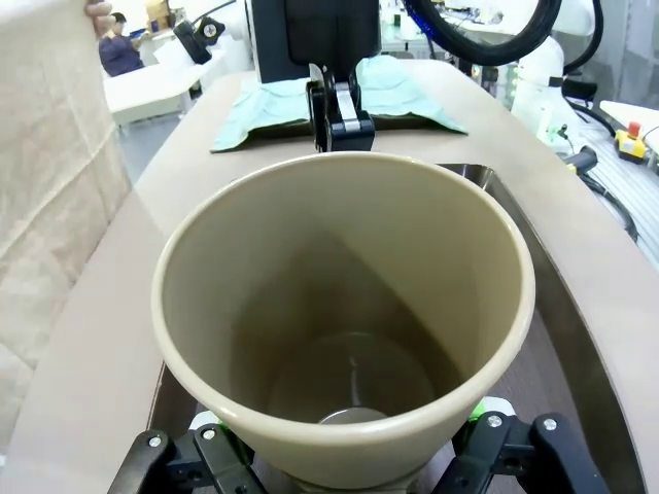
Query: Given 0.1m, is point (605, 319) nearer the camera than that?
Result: no
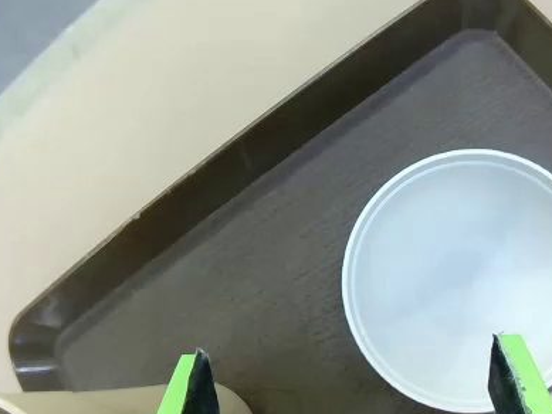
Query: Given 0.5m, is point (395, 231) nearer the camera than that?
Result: yes
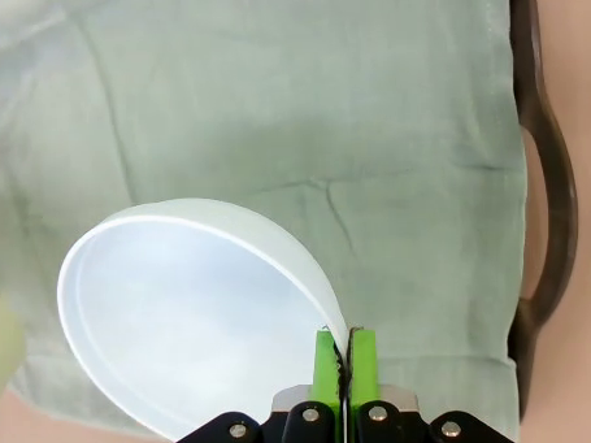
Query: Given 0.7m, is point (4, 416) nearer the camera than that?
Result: yes
